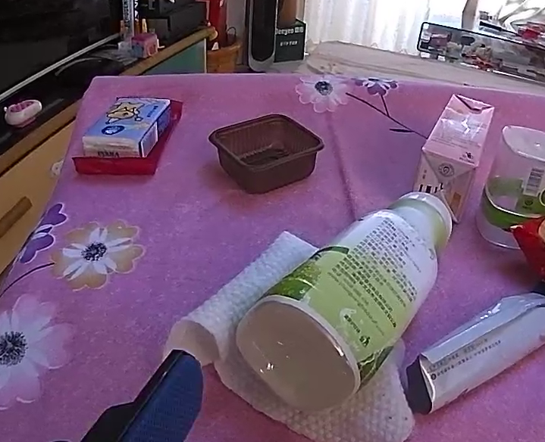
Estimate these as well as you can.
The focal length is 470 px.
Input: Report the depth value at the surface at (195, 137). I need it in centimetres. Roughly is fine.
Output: Approximately 41 centimetres.
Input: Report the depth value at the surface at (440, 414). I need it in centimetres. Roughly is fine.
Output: Approximately 19 centimetres.
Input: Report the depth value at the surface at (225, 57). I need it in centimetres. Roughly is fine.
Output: Approximately 225 centimetres.
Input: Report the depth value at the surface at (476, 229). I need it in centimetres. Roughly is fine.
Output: Approximately 30 centimetres.
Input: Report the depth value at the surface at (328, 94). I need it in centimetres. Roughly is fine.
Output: Approximately 44 centimetres.
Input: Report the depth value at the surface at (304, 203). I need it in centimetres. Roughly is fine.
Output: Approximately 33 centimetres.
